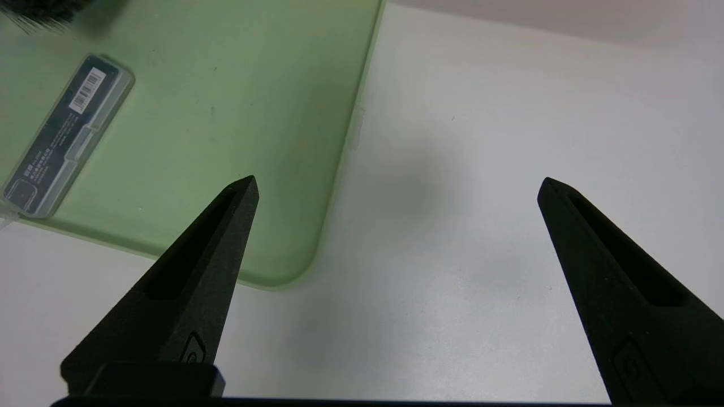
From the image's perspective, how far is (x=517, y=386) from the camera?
0.24 meters

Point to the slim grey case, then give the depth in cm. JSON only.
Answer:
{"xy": [65, 138], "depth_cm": 26.4}

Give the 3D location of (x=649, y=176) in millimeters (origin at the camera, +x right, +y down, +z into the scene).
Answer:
(195, -20, 249)

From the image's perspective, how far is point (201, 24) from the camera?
0.931 feet

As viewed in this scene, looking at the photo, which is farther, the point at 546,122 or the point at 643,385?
the point at 546,122

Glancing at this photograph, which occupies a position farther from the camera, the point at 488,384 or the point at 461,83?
the point at 461,83

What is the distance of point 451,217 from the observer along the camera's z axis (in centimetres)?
25.5

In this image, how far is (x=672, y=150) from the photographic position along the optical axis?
0.820ft

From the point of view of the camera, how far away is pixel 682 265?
9.46 inches

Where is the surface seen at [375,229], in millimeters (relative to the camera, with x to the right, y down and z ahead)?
(7, 17, 257)

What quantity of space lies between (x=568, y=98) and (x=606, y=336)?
22.6cm

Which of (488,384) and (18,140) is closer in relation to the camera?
(488,384)

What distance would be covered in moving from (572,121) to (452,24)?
112mm

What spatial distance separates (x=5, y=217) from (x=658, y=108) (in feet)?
1.58

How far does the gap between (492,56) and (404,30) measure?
0.222ft

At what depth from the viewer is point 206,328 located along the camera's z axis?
7.6cm

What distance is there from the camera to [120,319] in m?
0.06

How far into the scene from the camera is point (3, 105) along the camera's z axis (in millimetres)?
286
